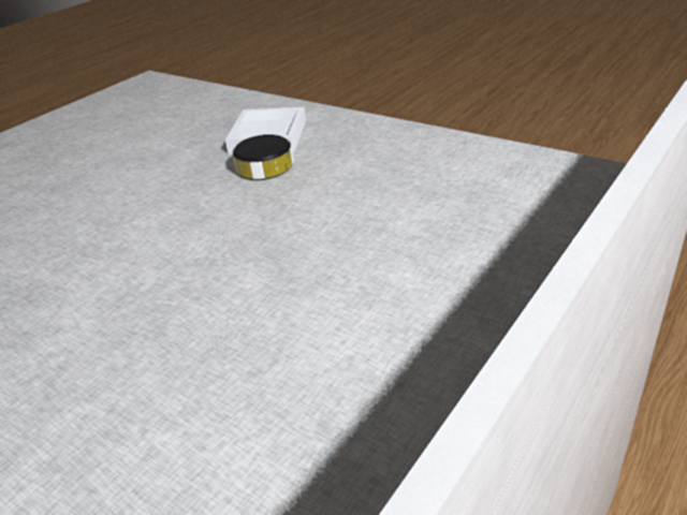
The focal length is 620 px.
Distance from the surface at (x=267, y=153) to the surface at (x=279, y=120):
0.179 meters
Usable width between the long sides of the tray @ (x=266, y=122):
0.088 meters
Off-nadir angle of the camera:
55 deg
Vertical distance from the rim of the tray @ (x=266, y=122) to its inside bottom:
0.016 meters
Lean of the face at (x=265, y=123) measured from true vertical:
88 deg
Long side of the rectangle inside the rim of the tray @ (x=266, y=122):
0.098 meters
